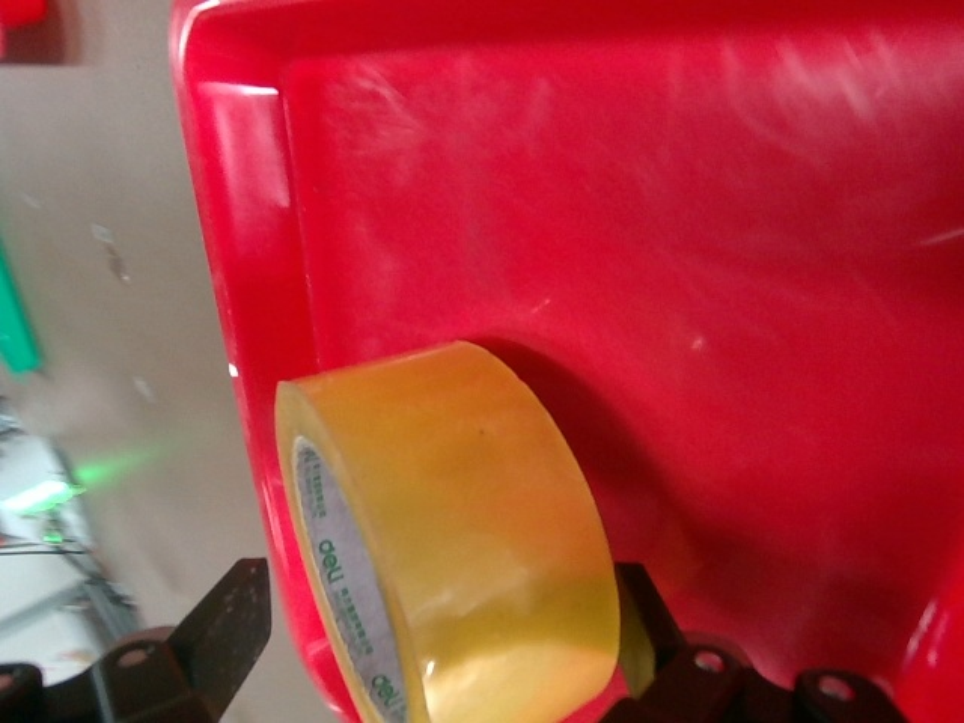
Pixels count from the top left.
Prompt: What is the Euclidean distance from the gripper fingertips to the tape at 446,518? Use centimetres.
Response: About 5.3 centimetres

